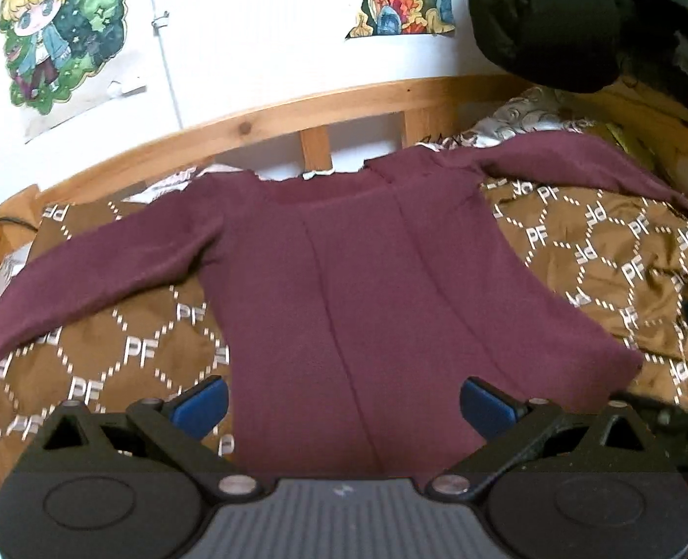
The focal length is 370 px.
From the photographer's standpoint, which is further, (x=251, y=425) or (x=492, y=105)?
(x=492, y=105)

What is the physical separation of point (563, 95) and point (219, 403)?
0.693 metres

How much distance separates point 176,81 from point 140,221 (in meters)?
0.281

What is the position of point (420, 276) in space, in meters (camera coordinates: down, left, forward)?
(-0.004, -0.083, 0.396)

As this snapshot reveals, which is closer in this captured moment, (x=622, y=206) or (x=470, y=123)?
(x=622, y=206)

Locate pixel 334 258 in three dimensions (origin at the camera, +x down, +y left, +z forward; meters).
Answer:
(-0.023, 0.011, 0.420)

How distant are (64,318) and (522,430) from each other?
1.240ft

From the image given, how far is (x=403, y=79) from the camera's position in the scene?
622mm

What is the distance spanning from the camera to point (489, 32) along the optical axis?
387 mm

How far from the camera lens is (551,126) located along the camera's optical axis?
501 mm

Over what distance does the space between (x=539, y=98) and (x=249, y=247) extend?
542 mm

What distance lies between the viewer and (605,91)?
0.500 meters

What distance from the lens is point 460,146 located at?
1.870ft

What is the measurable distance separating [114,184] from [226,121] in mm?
206

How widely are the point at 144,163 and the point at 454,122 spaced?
0.548m

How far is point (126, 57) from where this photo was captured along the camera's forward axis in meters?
0.439

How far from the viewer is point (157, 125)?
0.525 m

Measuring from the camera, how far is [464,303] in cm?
37.1

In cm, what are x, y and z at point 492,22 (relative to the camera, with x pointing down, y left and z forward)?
(-34.5, -19.7, 37.3)

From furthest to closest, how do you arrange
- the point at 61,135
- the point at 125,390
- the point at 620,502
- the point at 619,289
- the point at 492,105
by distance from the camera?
1. the point at 492,105
2. the point at 61,135
3. the point at 619,289
4. the point at 125,390
5. the point at 620,502

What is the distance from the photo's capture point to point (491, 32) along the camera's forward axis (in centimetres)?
38.4

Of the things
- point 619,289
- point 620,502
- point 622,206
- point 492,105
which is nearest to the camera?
point 620,502
